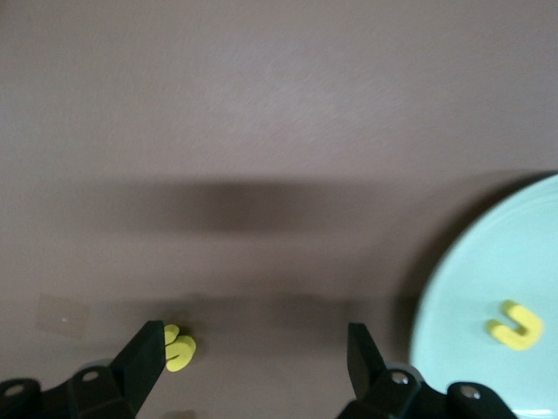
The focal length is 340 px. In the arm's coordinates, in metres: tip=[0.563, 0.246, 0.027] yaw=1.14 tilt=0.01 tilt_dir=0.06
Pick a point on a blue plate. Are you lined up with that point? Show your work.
Blue plate: pixel (504, 259)
Going straight down, the gripper lands at: (261, 306)
Offset right in the picture ≈ 0.137 m
Offset up in the picture ≈ 0.028 m
Picture right, in the arm's axes = (cos(yaw), sin(yaw)) = (cos(1.14), sin(1.14)) = (0.418, 0.909)
Picture up, in the arm's axes = (-sin(yaw), cos(yaw)) = (-0.909, 0.418)
Move = offset right × picture right + offset up × picture up = 0.137 × (0.418, 0.909) + 0.028 × (-0.909, 0.418) = (0.032, 0.136) m
New position = tip + move = (0.563, 0.246) + (0.032, 0.136) = (0.595, 0.382) m
Length of the move = √(0.032² + 0.136²) = 0.140 m
Lined up (within 0.02 m)? 0.140 ≥ 0.02, so no
